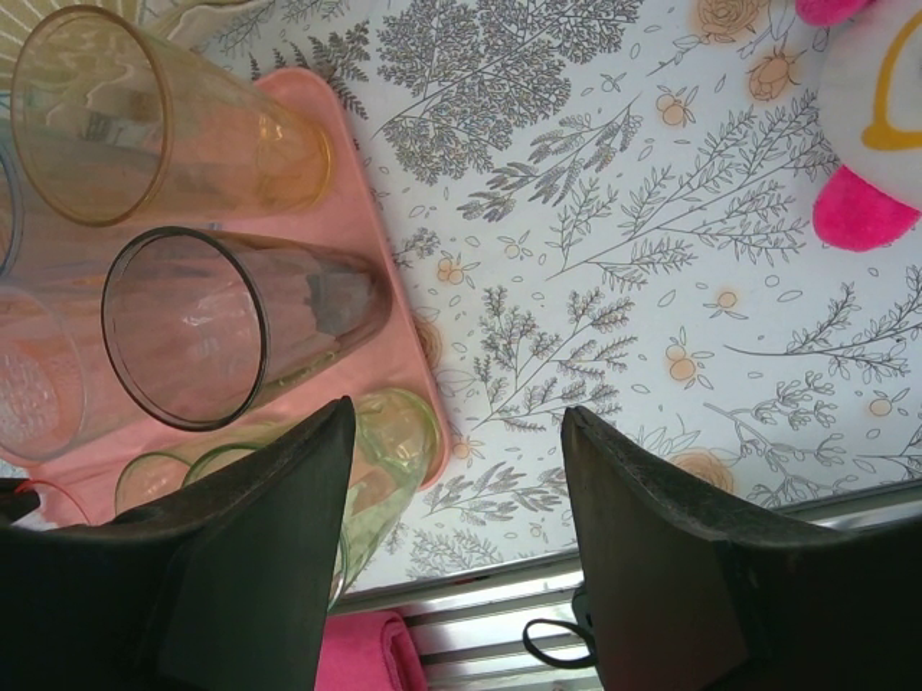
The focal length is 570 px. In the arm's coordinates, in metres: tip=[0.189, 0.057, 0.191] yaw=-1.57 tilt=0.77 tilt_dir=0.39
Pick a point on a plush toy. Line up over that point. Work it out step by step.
Plush toy: at (869, 202)
Going straight down, the gripper lands at: (572, 326)
Gap right in the image ≈ 0.126 m
Gap up in the image ≈ 0.064 m
Image right, in the arm's axes = (cos(yaw), sin(yaw)) = (cos(-1.57), sin(-1.57)) = (0.001, -1.000)
Image up, in the arm's axes = (-sin(yaw), cos(yaw)) = (1.000, 0.001)
Move = gap right * image right + gap up * image up = 0.126 * (0.001, -1.000) + 0.064 * (1.000, 0.001) = (0.064, -0.126) m
New position = tip + move = (0.189, 0.057) + (0.064, -0.126) = (0.253, -0.069) m
Length of the move = sqrt(0.064^2 + (-0.126)^2) = 0.141 m
Lined up before the move (within 0.02 m)? 0.141 >= 0.02, so no
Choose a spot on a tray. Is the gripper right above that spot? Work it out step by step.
Tray: at (343, 222)
Going straight down, the gripper lands at: (572, 326)
Gap right in the image ≈ -0.139 m
Gap up in the image ≈ 0.058 m
Image right, in the arm's axes = (cos(yaw), sin(yaw)) = (cos(-1.57), sin(-1.57)) = (0.001, -1.000)
Image up, in the arm's axes = (-sin(yaw), cos(yaw)) = (1.000, 0.001)
Move = gap right * image right + gap up * image up = -0.139 * (0.001, -1.000) + 0.058 * (1.000, 0.001) = (0.058, 0.139) m
New position = tip + move = (0.189, 0.057) + (0.058, 0.139) = (0.247, 0.196) m
Length of the move = sqrt(0.058^2 + 0.139^2) = 0.151 m
Lined up (within 0.02 m)? 0.151 >= 0.02, so no
